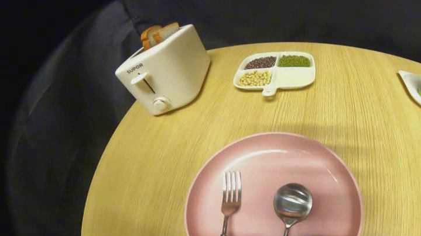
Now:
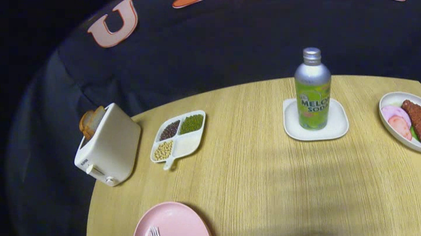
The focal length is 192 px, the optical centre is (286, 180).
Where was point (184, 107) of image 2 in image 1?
[273, 48]
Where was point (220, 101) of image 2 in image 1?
[322, 53]
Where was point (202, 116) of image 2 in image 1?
[307, 58]
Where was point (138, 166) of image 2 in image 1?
[205, 94]
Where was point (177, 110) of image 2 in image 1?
[264, 50]
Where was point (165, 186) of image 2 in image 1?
[256, 117]
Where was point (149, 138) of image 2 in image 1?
[222, 69]
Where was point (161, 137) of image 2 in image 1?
[247, 67]
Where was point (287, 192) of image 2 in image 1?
out of view
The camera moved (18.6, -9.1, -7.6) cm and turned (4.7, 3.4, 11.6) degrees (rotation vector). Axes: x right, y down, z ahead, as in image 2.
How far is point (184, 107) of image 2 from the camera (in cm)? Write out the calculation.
Same point in image 1: (273, 48)
Lens distortion: too large to triangulate
Depth ≈ 50.5 cm
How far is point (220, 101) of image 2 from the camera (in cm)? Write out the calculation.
Same point in image 1: (322, 53)
Lens distortion: too large to triangulate
Depth ≈ 48.4 cm
